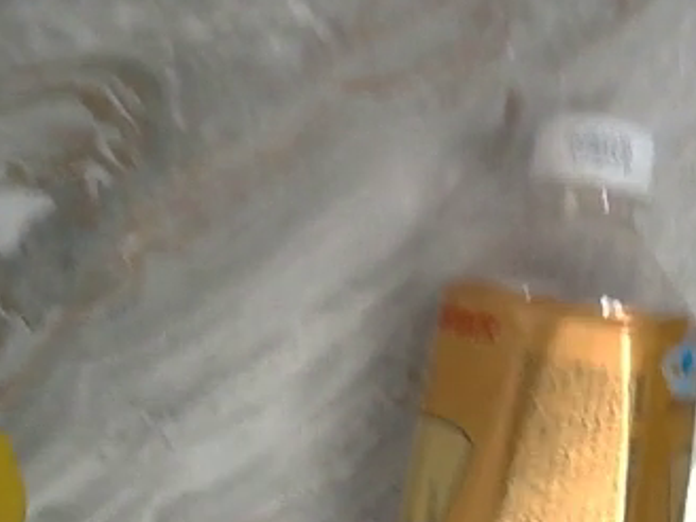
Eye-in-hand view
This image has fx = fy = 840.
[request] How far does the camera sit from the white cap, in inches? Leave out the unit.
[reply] 8.1
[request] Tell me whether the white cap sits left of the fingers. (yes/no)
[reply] no
